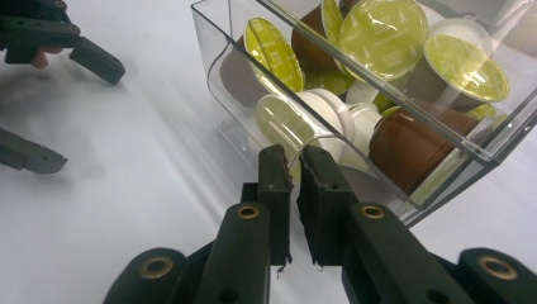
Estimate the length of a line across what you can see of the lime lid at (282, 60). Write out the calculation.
Physical span ≈ 4.5 cm
Edges: (247, 25), (303, 81)
Apparent span = √((303 - 247)² + (81 - 25)²) = 79 px
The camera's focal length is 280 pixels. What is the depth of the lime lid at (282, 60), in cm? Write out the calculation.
Distance from the camera = focal length · physical span / apparent span = 280 · 4.5 / 79 = 15.9 cm
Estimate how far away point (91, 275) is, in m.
0.165
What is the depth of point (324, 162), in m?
0.090
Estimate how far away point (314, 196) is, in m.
0.081
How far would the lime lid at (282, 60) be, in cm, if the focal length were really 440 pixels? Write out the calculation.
Distance from the camera = focal length · physical span / apparent span = 440 · 4.5 / 79 = 25.1 cm
